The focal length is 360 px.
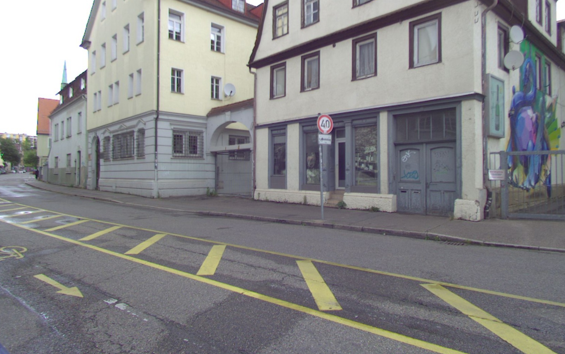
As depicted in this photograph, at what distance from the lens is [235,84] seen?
659 inches

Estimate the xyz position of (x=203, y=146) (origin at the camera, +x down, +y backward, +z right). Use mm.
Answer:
(-1611, -19142, -4261)

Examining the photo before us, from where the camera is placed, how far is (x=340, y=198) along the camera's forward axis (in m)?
12.8

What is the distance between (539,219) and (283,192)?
8.30m

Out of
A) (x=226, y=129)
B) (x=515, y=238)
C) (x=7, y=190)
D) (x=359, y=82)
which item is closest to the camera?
(x=515, y=238)

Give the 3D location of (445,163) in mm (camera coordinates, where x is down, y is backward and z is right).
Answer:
(-443, -11715, 5289)

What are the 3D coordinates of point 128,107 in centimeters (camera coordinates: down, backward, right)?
(-359, -1875, -820)

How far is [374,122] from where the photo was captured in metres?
14.3

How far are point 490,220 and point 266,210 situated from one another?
6.44 metres

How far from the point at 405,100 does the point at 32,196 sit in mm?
16876

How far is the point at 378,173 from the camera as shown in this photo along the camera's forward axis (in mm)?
12212

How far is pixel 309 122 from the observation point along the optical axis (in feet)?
45.4

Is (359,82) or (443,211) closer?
(443,211)

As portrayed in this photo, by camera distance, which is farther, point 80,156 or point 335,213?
point 80,156

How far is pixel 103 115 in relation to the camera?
18.6 metres

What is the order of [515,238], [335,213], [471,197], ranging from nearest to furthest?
1. [515,238]
2. [335,213]
3. [471,197]

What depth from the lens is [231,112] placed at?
659 inches

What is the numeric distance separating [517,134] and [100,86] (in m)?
21.6

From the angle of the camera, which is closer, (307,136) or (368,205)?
(368,205)

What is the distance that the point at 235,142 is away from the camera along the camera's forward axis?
55.2ft

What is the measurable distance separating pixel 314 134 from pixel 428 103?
440 cm

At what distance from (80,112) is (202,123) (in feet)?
23.5

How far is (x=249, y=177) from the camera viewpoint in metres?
16.0
